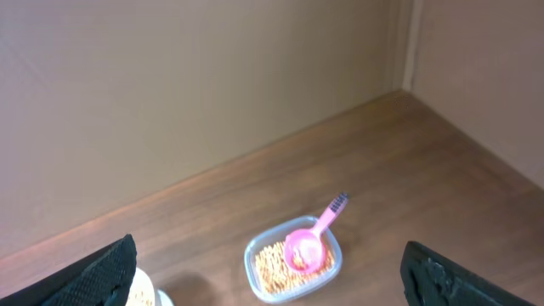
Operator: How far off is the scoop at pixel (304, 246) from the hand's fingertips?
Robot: 438 mm
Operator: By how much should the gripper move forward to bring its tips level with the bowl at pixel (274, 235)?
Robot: 327 mm
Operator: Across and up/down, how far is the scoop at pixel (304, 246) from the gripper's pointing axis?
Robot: 63 mm to the right / 296 mm down
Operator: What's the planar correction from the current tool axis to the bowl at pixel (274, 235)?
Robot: 8 mm to the right / 277 mm down
